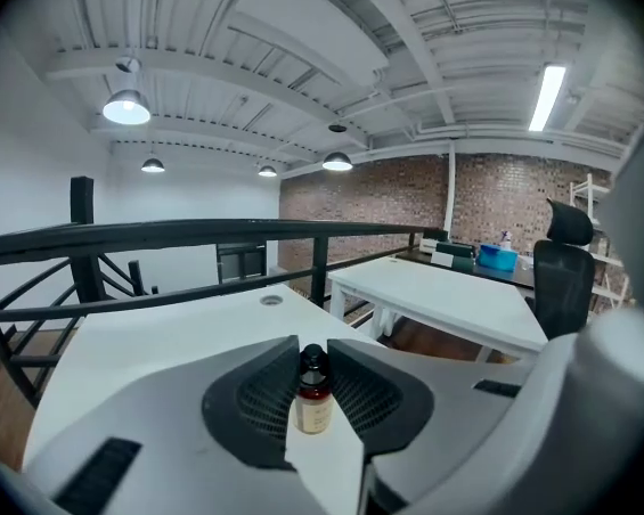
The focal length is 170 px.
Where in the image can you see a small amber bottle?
(314,400)

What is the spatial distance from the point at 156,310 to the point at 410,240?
210.5cm

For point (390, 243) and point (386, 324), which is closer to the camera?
point (386, 324)

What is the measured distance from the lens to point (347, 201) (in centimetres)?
436.6

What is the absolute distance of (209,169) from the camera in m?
4.20

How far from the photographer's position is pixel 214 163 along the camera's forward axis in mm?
4271

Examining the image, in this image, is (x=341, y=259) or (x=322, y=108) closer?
(x=322, y=108)

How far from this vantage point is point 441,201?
2.84m

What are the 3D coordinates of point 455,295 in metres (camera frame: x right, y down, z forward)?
(0.515, 0.151, 0.577)

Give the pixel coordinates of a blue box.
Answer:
(499, 259)

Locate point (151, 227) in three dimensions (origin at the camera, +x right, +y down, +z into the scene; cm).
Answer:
(-44.6, -7.5, 32.7)

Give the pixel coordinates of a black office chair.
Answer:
[563, 270]

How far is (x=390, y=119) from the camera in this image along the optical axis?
261.3 cm

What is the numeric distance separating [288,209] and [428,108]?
16.626 feet

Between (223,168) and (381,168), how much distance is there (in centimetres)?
457.9

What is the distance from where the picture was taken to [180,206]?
3.84 meters

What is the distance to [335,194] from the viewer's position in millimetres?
4591

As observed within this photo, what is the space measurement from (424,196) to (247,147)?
16.029ft

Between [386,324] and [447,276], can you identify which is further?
[386,324]

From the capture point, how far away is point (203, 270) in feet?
15.37
